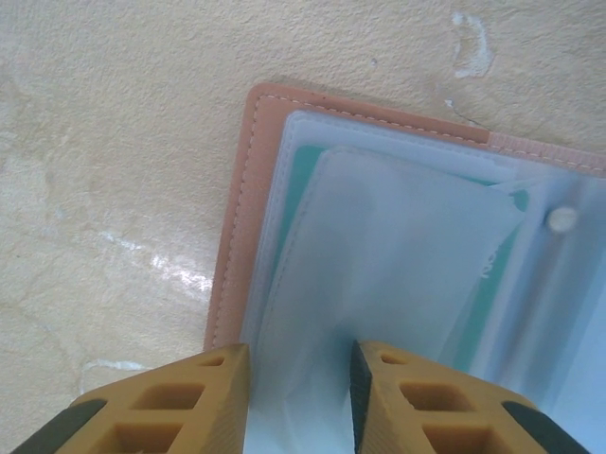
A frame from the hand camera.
[request] As seen in the frame, on which horizontal side of the fingertips is the wallet at (x=233, y=236)?
A) right B) left
[reply] B
[request] For the teal card at (x=303, y=179) to reach the location of the wallet at (x=233, y=236), what distances along the camera's left/right, up/down and forward/back are needed?
[reply] left 1.9 centimeters, then down 1.5 centimeters, then forward 0.6 centimeters
